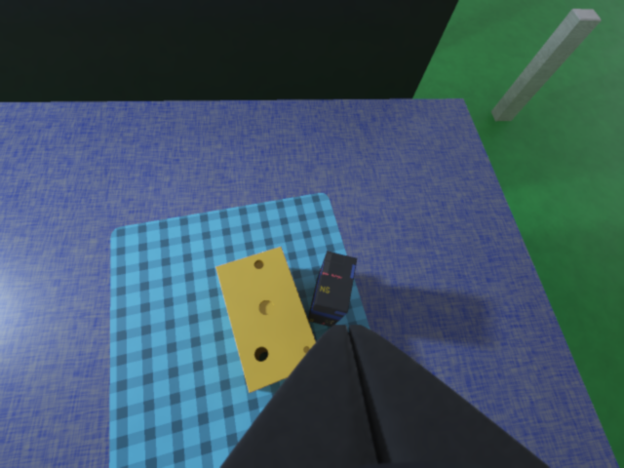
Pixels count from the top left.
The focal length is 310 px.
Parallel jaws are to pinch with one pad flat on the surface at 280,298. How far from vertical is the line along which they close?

0°

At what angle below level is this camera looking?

65°

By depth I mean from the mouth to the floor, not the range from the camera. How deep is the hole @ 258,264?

6 mm

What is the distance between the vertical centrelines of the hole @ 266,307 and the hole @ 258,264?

43 mm

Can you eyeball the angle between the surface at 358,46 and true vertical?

0°

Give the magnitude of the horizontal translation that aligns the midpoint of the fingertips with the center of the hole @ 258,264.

101 mm

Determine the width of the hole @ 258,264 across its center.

10 mm

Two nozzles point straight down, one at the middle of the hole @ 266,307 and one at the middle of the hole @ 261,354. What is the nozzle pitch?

41 mm

